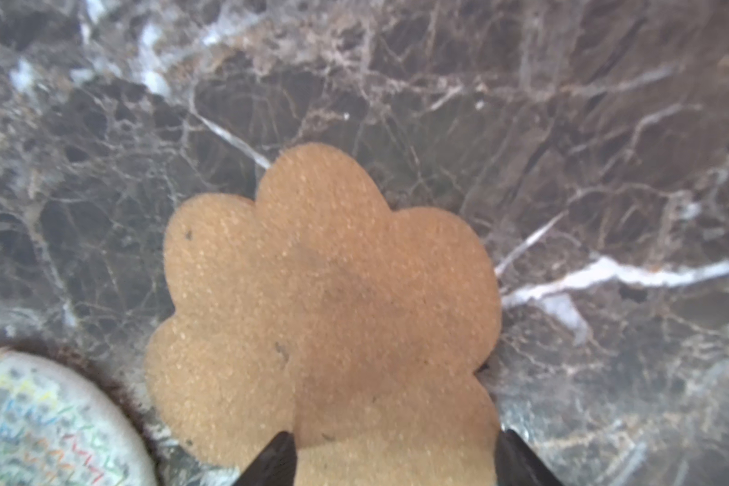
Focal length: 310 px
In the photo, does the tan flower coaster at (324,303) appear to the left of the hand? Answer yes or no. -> Yes.
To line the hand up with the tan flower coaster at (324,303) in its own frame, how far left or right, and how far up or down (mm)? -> Left 20 mm, up 36 mm.
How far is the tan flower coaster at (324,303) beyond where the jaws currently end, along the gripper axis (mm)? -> Approximately 21 mm.
